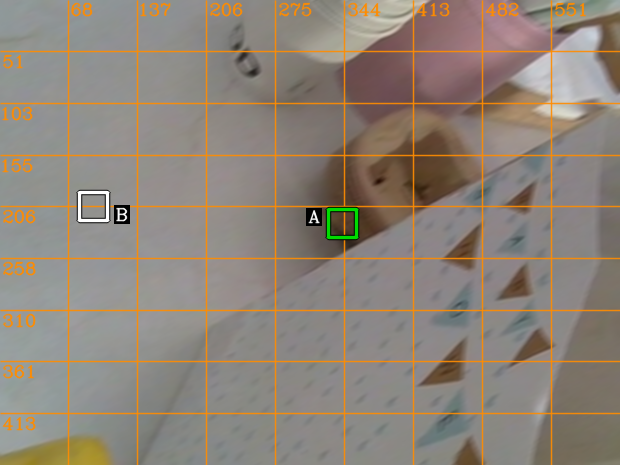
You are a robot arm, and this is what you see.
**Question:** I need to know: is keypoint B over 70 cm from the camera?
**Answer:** No

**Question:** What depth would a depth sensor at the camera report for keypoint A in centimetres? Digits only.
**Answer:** 41.4

